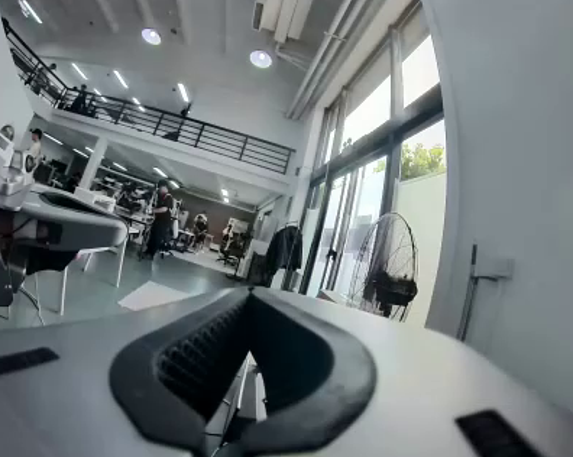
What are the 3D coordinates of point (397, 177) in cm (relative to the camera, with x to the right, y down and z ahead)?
(125.4, -53.1, 231.7)

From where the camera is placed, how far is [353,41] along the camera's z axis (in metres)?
3.187

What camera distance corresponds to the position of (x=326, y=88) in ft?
15.670

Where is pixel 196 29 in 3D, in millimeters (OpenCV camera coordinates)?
(-2309, -5251, 3970)

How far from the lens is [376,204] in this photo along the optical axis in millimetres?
2578

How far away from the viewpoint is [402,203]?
2.149 metres

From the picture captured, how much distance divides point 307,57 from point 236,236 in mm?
5610

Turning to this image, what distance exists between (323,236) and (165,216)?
3510 mm

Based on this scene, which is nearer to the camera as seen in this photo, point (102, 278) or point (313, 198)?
point (102, 278)

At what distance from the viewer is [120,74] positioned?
14.625 feet

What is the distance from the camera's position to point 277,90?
583.2 cm

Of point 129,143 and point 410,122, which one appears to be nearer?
point 410,122

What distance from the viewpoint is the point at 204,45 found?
461.0cm

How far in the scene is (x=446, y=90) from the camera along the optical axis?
124.0cm

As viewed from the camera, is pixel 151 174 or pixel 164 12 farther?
pixel 151 174

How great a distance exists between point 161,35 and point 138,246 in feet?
20.013

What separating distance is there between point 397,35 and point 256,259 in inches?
229.56
